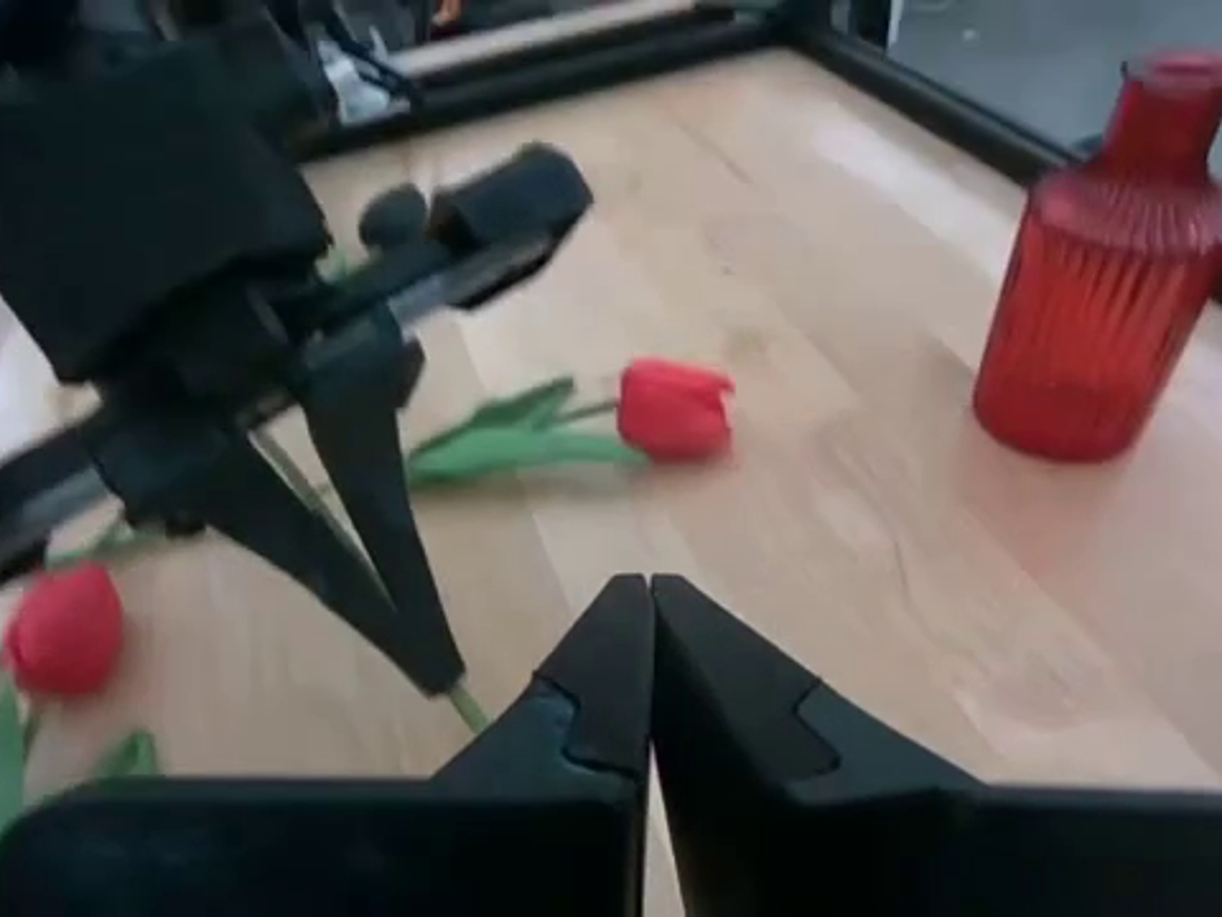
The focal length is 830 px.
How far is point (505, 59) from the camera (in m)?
0.611
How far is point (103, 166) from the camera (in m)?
0.147
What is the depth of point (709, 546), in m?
0.287
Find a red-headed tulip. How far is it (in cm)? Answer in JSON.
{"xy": [678, 406], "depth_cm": 30.5}
